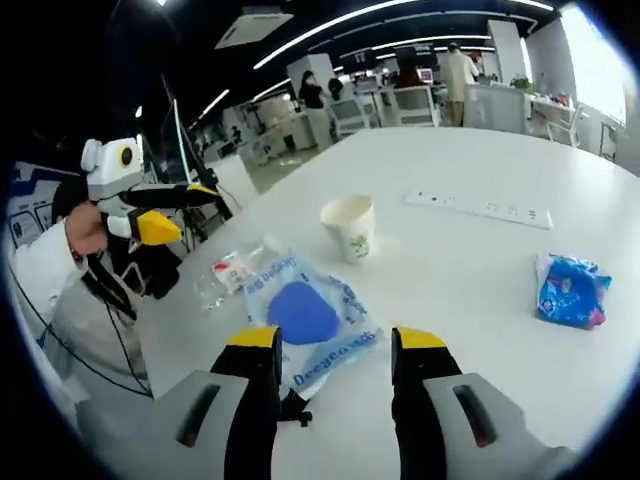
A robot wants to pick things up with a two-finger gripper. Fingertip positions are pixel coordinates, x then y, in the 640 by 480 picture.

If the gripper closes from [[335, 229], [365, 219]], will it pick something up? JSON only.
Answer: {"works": false, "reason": "too_narrow"}

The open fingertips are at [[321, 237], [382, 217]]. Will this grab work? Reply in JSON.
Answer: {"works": true}

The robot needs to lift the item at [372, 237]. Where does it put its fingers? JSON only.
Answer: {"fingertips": [[320, 235], [382, 216]]}

